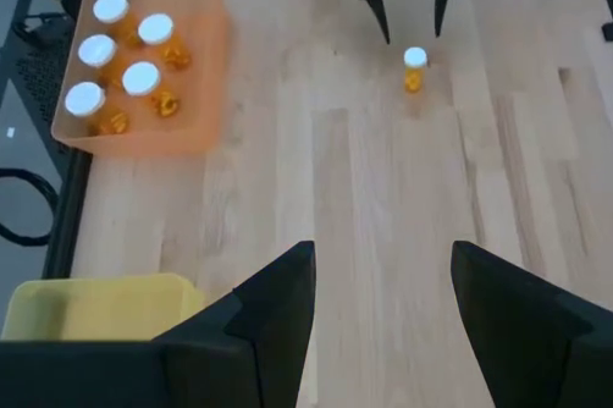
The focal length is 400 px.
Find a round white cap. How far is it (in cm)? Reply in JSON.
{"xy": [142, 73], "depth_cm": 48.4}
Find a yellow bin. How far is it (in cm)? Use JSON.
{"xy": [128, 308], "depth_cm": 45.4}
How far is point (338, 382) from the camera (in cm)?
41.2
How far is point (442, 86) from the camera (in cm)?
52.3
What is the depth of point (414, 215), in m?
0.467
